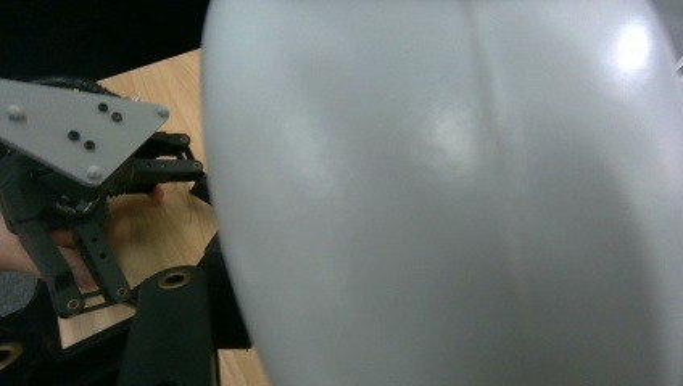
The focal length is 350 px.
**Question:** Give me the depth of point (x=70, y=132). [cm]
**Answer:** 16.1

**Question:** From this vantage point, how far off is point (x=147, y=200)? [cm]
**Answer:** 30.1

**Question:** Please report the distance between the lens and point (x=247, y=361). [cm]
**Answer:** 21.7

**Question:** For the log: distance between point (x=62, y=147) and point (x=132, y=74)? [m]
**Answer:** 0.318

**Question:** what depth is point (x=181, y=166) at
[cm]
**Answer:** 24.9

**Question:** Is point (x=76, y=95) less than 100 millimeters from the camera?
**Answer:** Nope.

